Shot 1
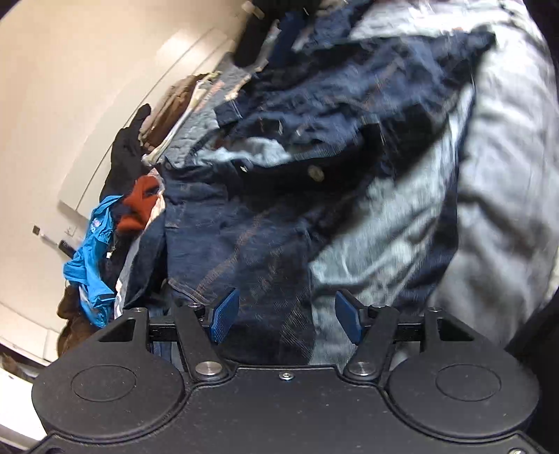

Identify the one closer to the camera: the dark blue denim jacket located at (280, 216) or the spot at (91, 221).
the dark blue denim jacket located at (280, 216)

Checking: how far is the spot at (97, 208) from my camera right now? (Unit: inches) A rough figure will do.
37 inches

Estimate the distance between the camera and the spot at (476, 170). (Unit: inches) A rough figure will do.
7 inches

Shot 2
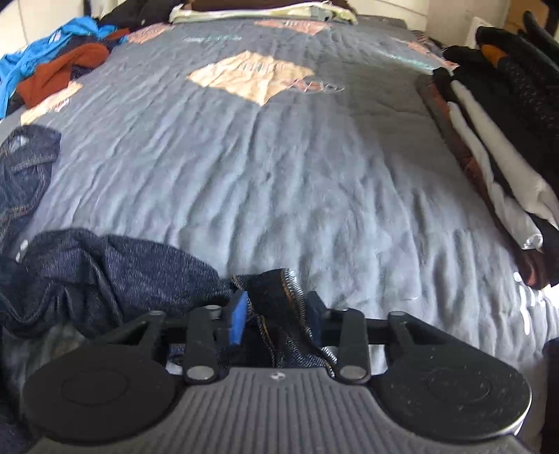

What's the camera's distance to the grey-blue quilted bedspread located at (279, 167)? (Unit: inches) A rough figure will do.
10 inches

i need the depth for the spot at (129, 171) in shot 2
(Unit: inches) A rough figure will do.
9 inches

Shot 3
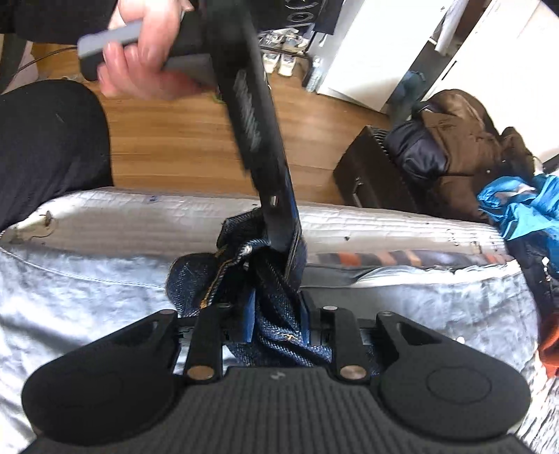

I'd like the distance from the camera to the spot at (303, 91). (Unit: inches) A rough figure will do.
52 inches

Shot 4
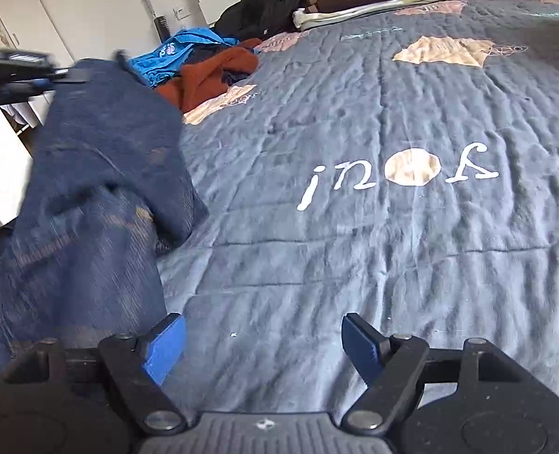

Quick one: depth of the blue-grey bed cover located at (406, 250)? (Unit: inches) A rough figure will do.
10 inches

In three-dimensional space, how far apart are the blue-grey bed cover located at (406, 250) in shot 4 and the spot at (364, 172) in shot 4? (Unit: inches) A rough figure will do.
4 inches

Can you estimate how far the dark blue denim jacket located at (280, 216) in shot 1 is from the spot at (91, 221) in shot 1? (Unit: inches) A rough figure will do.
42 inches

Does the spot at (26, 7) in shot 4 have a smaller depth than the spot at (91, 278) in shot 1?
no

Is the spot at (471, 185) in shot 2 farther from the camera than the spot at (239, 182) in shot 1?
no

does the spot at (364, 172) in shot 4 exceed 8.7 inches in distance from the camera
yes

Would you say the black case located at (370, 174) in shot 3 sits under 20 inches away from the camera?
no

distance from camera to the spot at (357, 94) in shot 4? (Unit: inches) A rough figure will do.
19 inches

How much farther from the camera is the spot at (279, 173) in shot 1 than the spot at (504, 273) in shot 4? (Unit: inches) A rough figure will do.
5 inches

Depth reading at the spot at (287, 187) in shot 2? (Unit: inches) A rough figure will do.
9 inches

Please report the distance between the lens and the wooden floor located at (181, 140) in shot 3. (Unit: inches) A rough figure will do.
35 inches

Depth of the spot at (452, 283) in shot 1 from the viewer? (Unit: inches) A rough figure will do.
6 inches

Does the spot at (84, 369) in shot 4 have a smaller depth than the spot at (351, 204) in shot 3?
yes

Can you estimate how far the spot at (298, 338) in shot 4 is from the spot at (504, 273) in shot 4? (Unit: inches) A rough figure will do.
6 inches

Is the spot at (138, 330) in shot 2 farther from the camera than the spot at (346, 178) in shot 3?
no

